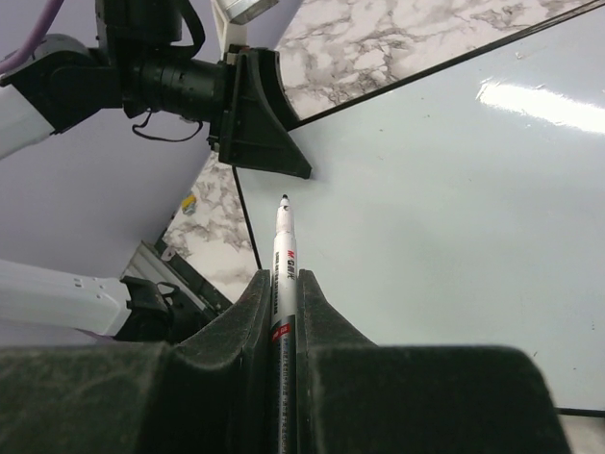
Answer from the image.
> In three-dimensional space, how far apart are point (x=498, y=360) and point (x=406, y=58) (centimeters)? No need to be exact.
62cm
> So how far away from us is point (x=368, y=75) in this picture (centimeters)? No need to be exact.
61cm
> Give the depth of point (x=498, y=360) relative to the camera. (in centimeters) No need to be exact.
4cm
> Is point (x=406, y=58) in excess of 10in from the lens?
yes
